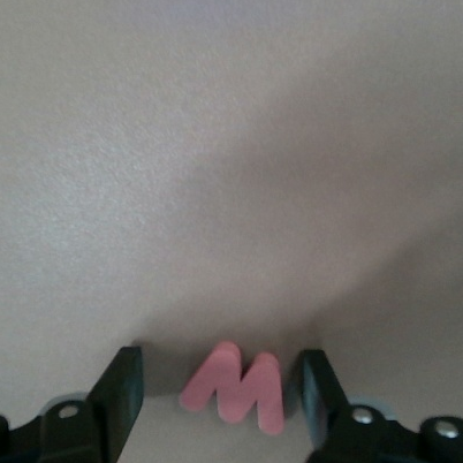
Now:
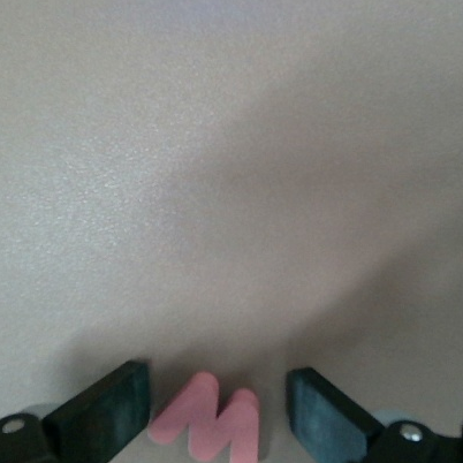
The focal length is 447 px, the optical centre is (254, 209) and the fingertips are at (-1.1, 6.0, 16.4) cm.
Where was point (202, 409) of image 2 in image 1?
[227, 375]
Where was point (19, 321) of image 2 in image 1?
[54, 295]
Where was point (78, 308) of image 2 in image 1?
[110, 282]
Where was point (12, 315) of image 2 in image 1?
[48, 288]
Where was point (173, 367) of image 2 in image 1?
[199, 338]
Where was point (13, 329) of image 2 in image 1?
[49, 302]
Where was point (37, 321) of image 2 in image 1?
[71, 295]
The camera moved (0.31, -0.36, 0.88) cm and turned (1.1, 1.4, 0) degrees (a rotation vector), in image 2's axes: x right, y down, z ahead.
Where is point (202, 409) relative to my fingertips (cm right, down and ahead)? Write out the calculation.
In image 1: (227, 375)
Lens distortion: small
Without the rotation = (227, 375) rotated by (-1.1, -1.4, 0) degrees = (216, 385)
Disparity in y = 385 - 409 = -24 px
Pixels from centre = 385 - 209 = 176 px
Depth = (focal length · move down - pixels from centre · move ahead) / disparity = (447 · (-0.36) - 176 · 0.88) / (-24) = (-160.92 - 154.88) / (-24) = -315.8 / (-24) = 13.2 cm
Right of the camera = (x - centre x) · depth / focal length = (202 - 254) · 13.2 / 447 = -1.5 cm
Down from the camera = (y - centre y) · depth / focal length = (409 - 209) · 13.2 / 447 = 5.9 cm
Offset = (right, down, depth) - fingertips = (-1.5, 5.9, 13.2) - (-1.1, 6.0, 16.4) = (-0.4, -0.1, -3.2) cm
If I closed now, would that point be between the fingertips? maybe
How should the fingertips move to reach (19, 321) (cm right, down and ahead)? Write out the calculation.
In image 1: (54, 295)
Lens distortion: small
Without the rotation = (54, 295) rotated by (-1.1, -1.4, 0) degrees = (40, 305)
Disparity in x = 40 - 19 = 21 px
Pixels from centre = 40 - 254 = -214 px
Depth = (focal length · move right - pixels from centre · move ahead) / disparity = (447 · 0.31 - (-214) · 0.88) / 21 = (138.57 - (-188.32)) / 21 = 326.89 / 21 = 15.6 cm
Right of the camera = (x - centre x) · depth / focal length = (19 - 254) · 15.6 / 447 = -8.2 cm
Down from the camera = (y - centre y) · depth / focal length = (321 - 209) · 15.6 / 447 = 3.9 cm
Offset = (right, down, depth) - fingertips = (-8.2, 3.9, 15.6) - (-1.1, 6.0, 16.4) = (-7.1, -2.1, -0.8) cm
If I closed now, would that point be between the fingertips? no
